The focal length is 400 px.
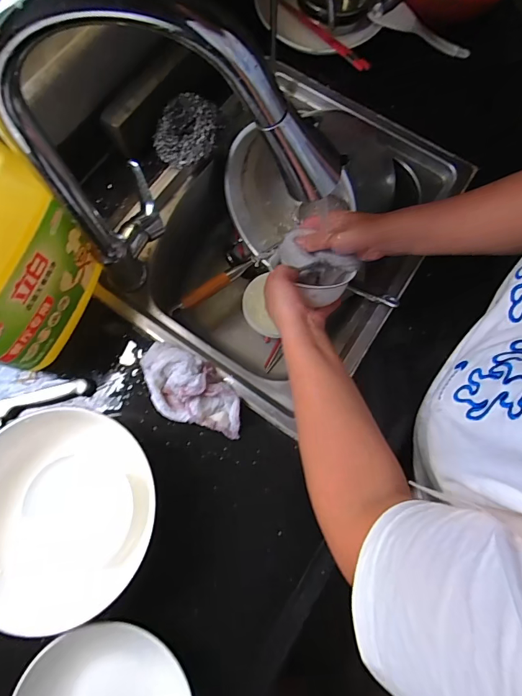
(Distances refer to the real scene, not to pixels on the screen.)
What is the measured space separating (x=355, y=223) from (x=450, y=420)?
269 mm

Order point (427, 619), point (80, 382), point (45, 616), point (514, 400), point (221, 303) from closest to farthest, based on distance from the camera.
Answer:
point (427, 619) < point (514, 400) < point (45, 616) < point (80, 382) < point (221, 303)

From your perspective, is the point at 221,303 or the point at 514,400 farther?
the point at 221,303

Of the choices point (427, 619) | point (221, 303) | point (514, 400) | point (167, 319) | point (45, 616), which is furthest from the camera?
point (221, 303)

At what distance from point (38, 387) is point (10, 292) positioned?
180 mm

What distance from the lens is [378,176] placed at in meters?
0.621

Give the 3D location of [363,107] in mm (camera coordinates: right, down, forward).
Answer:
(165, -390, 618)

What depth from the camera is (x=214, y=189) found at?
776mm

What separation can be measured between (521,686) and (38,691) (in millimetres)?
450

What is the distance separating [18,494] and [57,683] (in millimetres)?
182

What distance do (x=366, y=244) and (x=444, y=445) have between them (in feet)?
0.877

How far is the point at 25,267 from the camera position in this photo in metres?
0.385

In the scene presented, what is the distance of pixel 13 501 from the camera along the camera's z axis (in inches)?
17.53

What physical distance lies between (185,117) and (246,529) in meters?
0.570

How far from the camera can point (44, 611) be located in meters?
0.397

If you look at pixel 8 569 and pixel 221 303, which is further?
pixel 221 303

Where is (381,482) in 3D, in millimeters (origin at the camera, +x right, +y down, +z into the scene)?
(95, 104, 334)

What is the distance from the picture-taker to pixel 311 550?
497mm

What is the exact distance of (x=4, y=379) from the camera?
52.1cm

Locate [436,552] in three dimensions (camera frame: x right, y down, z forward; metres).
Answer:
(0.094, 0.108, 0.231)

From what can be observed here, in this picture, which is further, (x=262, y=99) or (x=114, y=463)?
(x=114, y=463)

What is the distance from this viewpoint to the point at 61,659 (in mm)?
429

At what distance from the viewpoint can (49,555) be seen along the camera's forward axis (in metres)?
0.428
